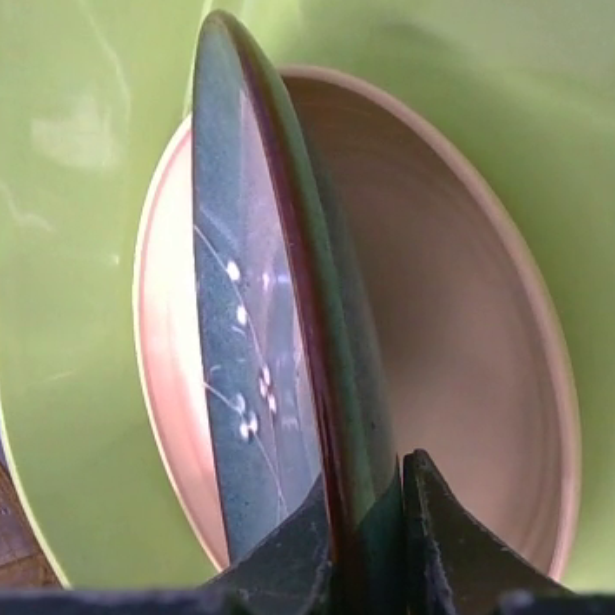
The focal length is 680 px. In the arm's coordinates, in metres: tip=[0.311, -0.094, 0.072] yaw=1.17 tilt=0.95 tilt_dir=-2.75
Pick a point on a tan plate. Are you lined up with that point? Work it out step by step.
Tan plate: at (476, 369)
Where the gripper would land if lowered straight down: (483, 425)
Error right in the picture: about -0.004 m
Error up in the picture: about 0.015 m
Picture right, in the arm's axes = (cos(yaw), sin(yaw)) = (cos(1.17), sin(1.17)) = (0.390, 0.921)
Picture up, in the arm's axes = (-sin(yaw), cos(yaw)) = (-0.921, 0.390)
Move = error right * picture right + error up * picture up = -0.004 * (0.390, 0.921) + 0.015 * (-0.921, 0.390) = (-0.015, 0.002) m
New position = tip + move = (0.311, -0.094) + (-0.015, 0.002) = (0.296, -0.092) m
Length of the move = sqrt((-0.015)^2 + 0.002^2) = 0.015 m
Lined up (within 0.02 m)? 0.015 < 0.02, so yes
